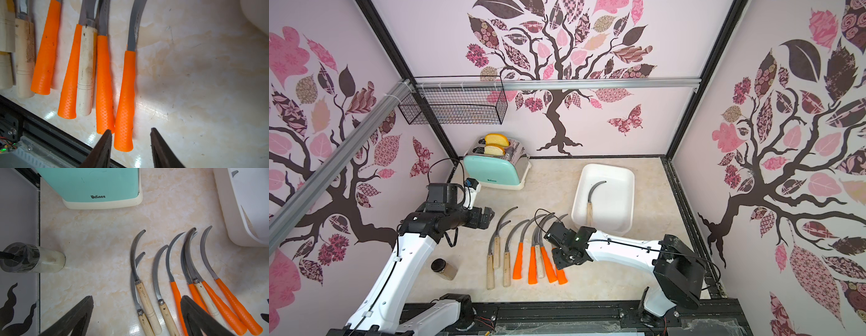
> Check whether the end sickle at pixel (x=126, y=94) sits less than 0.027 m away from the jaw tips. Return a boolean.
False
